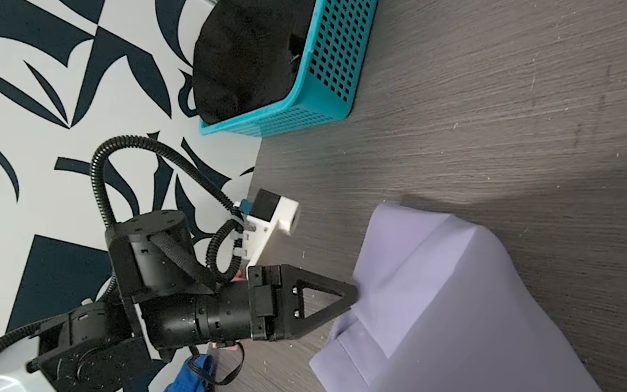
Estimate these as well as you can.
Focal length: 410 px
Question: Determine the additional camera distance of the spot at pixel x=305, y=138 over the spot at pixel x=625, y=133. Answer in mm. Tell me briefly.
Answer: By about 396mm.

Question: The spot at pixel x=625, y=133 from the spot at pixel x=305, y=138, distance? Answer in mm. Tell me briefly.
Answer: About 463mm.

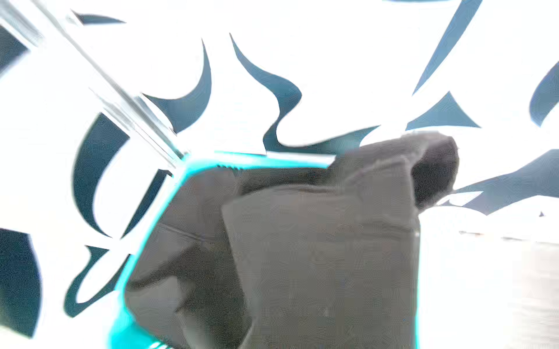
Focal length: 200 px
Question: The spot at pixel x=350, y=131 from the spot at pixel x=109, y=106, distance? Answer in mm. Tell me briefly.
Answer: About 293mm.

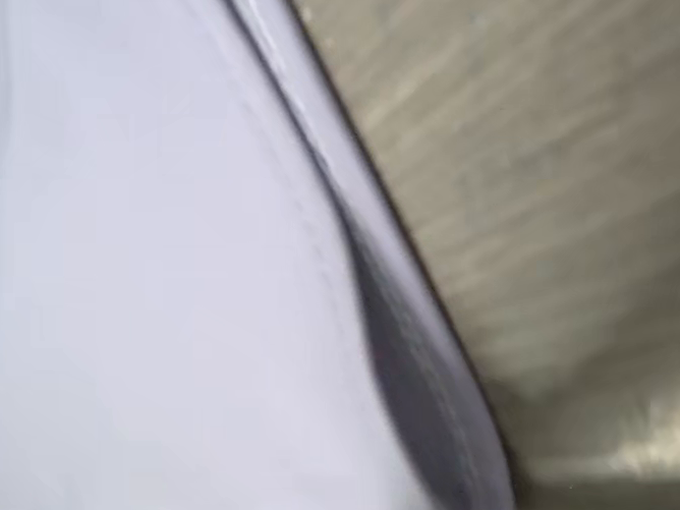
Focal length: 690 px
Question: The spot at pixel x=604, y=88 from the spot at pixel x=504, y=187, distance? Answer in mm. Tell me briefly.
Answer: About 16mm.

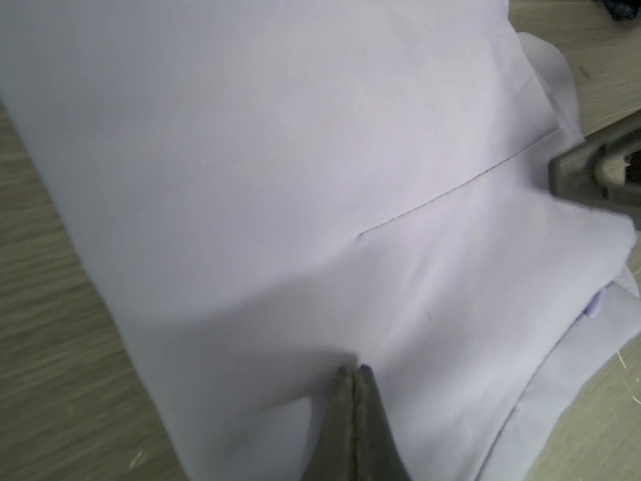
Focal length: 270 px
Question: The spot at pixel x=86, y=118 from the spot at pixel x=269, y=159, distance? Answer in mm. Tell me briefly.
Answer: About 60mm.

